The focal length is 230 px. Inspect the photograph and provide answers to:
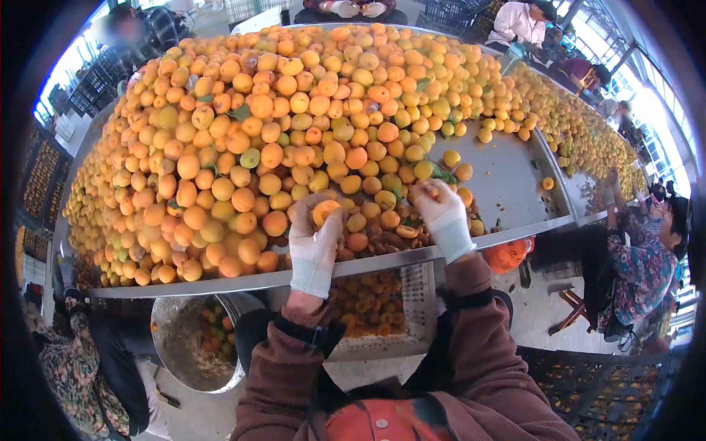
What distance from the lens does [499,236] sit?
17.91 inches

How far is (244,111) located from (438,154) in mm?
510

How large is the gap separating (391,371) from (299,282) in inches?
26.49

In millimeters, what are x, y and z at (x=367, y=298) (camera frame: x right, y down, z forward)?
(21, 224, 778)

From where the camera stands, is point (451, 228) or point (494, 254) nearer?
point (451, 228)

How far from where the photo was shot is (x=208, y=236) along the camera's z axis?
1.138 feet

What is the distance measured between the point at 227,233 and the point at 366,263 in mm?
282

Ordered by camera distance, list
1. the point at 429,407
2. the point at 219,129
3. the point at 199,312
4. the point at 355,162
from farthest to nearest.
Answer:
the point at 199,312
the point at 355,162
the point at 219,129
the point at 429,407

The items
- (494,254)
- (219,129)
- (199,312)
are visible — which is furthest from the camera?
(494,254)

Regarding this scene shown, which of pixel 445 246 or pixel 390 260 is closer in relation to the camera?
pixel 445 246

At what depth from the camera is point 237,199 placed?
1.193ft

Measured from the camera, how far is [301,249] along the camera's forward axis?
0.284 m

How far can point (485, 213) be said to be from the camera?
1.715 feet

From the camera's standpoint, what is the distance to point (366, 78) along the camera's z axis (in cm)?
41.9

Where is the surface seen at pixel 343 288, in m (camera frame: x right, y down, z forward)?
(-0.065, 0.194, 0.794)

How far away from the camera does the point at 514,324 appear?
82.6cm

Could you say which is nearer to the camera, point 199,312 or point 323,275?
point 323,275

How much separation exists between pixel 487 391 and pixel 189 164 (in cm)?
62.1

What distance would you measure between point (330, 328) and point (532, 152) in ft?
2.795

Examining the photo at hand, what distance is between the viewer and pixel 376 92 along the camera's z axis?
422 mm

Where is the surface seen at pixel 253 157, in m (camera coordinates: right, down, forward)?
(-0.193, -0.139, 0.356)

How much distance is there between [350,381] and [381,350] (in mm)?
295

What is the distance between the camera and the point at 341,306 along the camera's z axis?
0.781 metres
